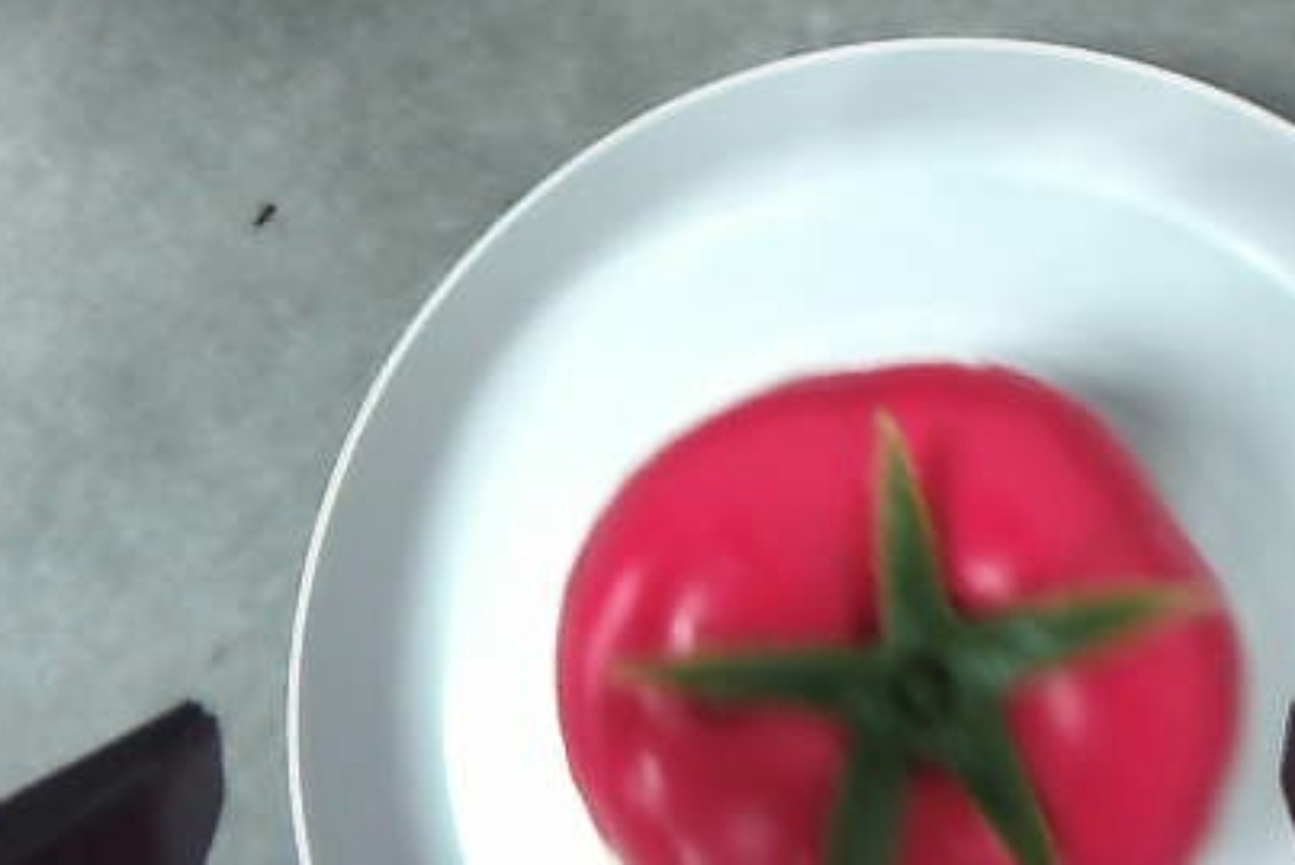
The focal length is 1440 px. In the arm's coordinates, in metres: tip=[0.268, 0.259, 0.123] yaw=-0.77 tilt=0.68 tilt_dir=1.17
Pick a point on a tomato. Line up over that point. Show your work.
Tomato: pixel (901, 673)
Spot straight below the gripper: (833, 751)
Gap right in the image: about 0.008 m
Gap up in the image: about 0.008 m
Image right, in the arm's axes = (cos(yaw), sin(yaw)) = (cos(-0.77), sin(-0.77)) = (0.718, -0.696)
Image up, in the arm's axes = (-sin(yaw), cos(yaw)) = (0.696, 0.718)
Move = gap right * image right + gap up * image up = 0.008 * (0.718, -0.696) + 0.008 * (0.696, 0.718) = (0.011, 0.000) m
New position = tip + move = (0.268, 0.259) + (0.011, 0.000) = (0.279, 0.259) m
Distance to move = sqrt(0.011^2 + 0.000^2) = 0.011 m
Lined up before moving (within 0.02 m)? 0.011 < 0.02, so yes
